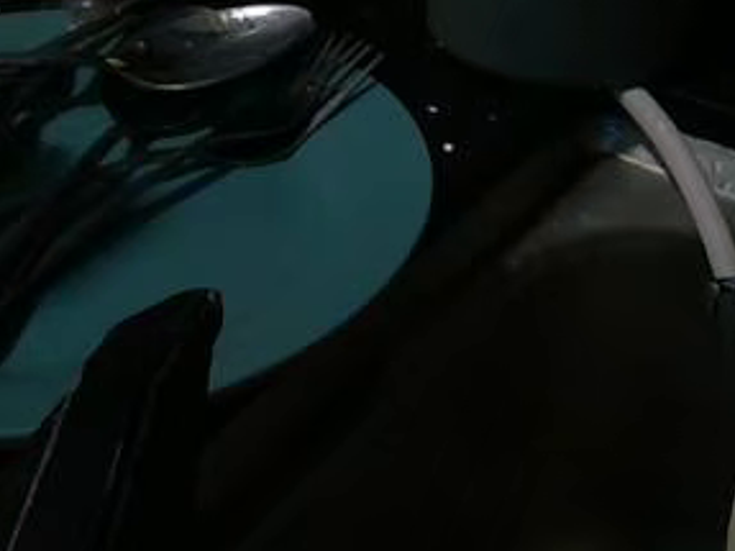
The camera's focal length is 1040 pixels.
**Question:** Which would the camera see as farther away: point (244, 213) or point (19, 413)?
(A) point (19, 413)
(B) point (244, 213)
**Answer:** B

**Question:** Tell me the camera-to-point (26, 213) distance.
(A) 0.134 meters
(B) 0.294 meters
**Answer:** B

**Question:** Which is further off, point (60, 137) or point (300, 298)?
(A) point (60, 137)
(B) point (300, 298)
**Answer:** A

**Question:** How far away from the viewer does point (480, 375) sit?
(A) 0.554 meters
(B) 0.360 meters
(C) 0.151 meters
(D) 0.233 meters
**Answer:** B

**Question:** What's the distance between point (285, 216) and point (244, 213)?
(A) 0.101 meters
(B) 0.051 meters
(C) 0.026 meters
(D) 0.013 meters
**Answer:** D

